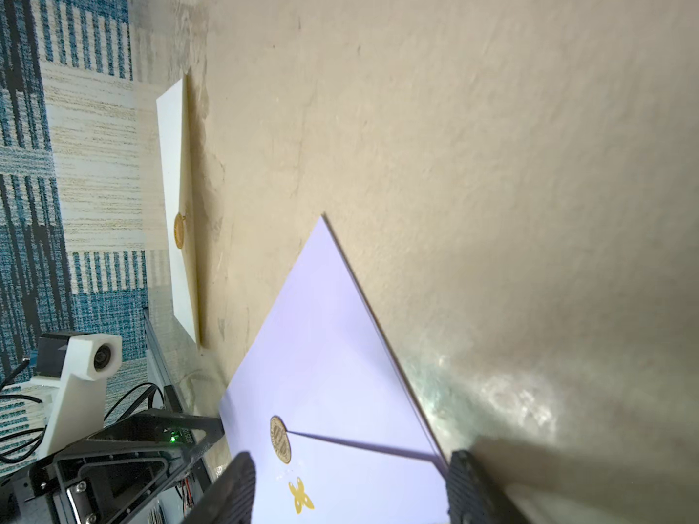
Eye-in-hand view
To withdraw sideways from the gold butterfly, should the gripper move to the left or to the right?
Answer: Right.
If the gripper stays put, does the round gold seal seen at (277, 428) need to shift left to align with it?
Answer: No.
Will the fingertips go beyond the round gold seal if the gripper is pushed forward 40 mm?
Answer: No.
